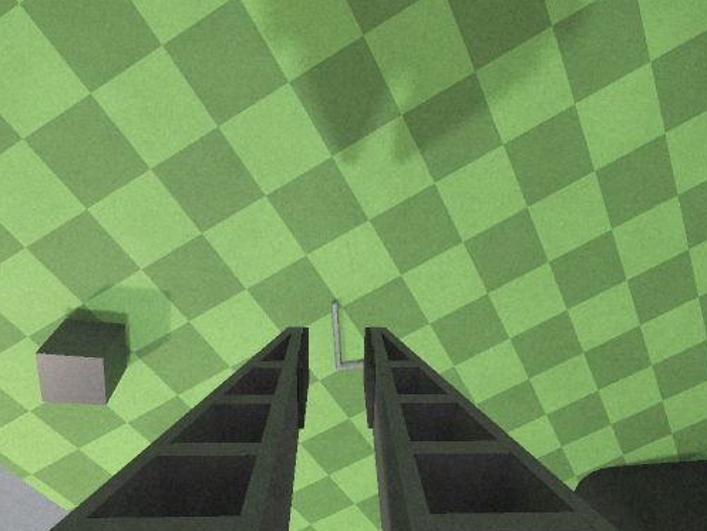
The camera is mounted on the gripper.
Report the point-to-point distance between pixel <339, 261> and the hex key at <337, 342>. (in centimetres)
=> 4.5 centimetres.
How far is the hex key at <337, 342> from me, looking through this camera (centimetres)?
=> 22.9 centimetres.
Give the depth of the block at <81, 362> relative to the camera. (in centimetres)
=> 19.0 centimetres.
What's the depth of pixel <339, 261> in this frame (centimetres)?
=> 21.2 centimetres.
Compute the depth of pixel <605, 325> in camera coordinates. (in centimetres)
=> 24.7 centimetres.
